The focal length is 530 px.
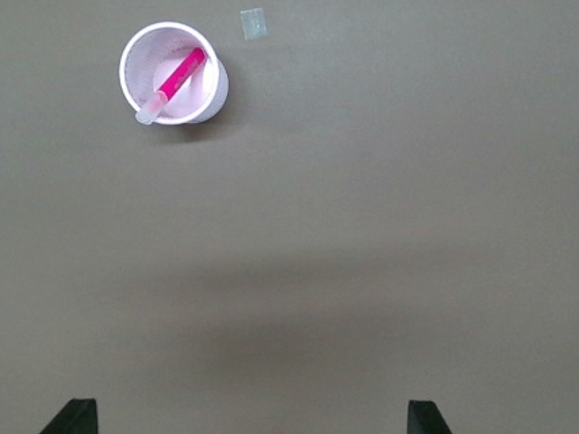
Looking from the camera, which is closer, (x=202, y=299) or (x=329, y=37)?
(x=329, y=37)

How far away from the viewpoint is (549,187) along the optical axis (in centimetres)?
57.3

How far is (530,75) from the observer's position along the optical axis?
1.818 feet

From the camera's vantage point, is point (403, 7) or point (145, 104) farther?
point (403, 7)

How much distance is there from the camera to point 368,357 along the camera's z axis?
0.61 m

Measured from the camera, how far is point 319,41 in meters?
0.55

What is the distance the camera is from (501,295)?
59.4 centimetres

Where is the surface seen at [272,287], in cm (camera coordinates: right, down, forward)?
(-1.9, 7.9, 59.4)

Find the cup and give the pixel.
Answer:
(218,102)

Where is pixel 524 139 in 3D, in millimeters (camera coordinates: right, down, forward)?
(254, -84, 565)

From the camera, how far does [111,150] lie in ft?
1.87

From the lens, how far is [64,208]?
0.58 m

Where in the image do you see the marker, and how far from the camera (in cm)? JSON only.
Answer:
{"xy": [177, 80], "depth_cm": 49.9}

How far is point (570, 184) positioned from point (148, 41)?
465 millimetres

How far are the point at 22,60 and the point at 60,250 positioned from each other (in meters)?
0.21

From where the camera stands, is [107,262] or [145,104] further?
[107,262]

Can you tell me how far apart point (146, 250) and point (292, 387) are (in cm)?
23.2

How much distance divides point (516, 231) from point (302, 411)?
32.1cm

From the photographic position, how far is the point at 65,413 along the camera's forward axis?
0.445 feet
